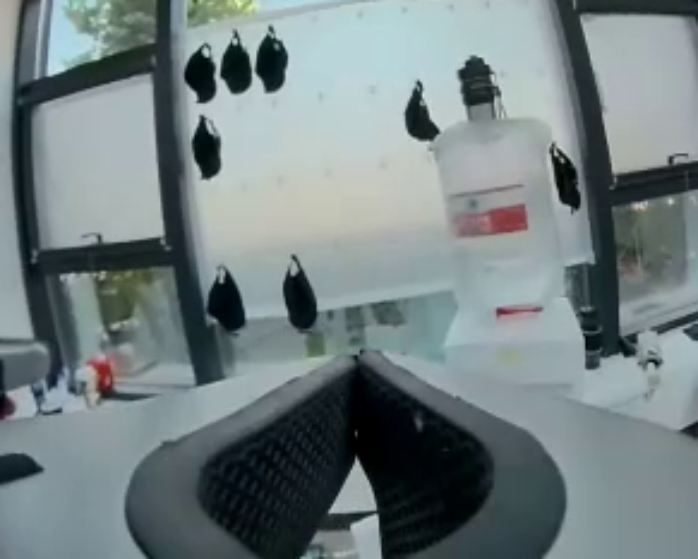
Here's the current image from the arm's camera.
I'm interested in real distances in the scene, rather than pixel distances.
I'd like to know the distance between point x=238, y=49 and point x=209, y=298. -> Best guess: 1.02 m.
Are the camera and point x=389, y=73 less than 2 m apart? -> Yep
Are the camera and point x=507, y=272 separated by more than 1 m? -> Nope
